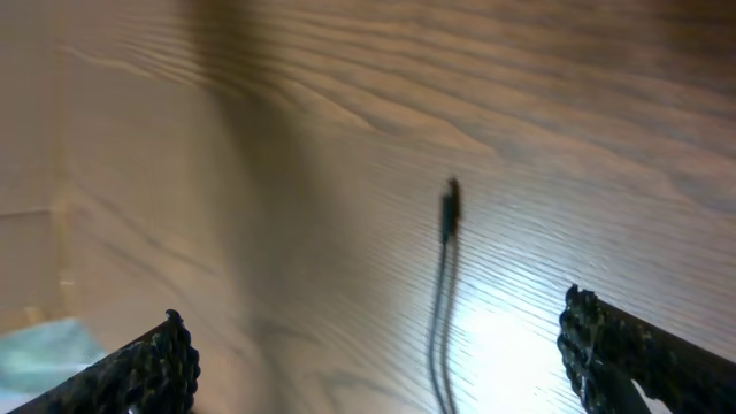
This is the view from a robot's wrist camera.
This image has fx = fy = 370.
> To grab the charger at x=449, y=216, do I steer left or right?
Right.
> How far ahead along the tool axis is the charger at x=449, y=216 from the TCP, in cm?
13.8 centimeters.
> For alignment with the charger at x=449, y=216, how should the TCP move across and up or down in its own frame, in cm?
5.2 centimeters right, 3.2 centimeters down.
